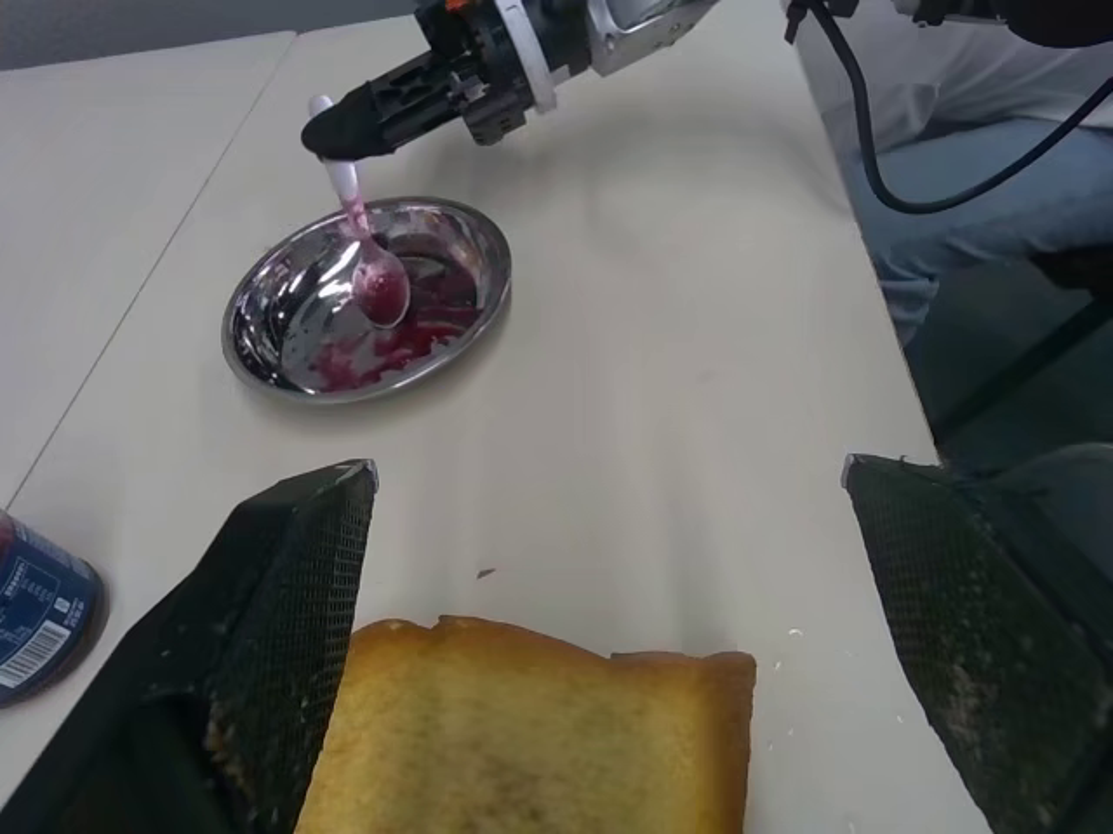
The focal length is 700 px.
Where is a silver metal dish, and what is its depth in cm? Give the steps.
Location: (299, 343)
Endpoints: (231, 369), (501, 234)
Apparent span = √((501 − 231)² + (369 − 234)²) = 302 px
True span ≈ 13.8 cm
Depth = focal length × true span / apparent span = 700 × 13.8 / 302 = 32.0 cm
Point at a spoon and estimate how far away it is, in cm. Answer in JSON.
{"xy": [379, 282], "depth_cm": 32.9}
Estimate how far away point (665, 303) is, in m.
0.32
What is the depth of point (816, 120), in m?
0.39
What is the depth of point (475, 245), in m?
0.34
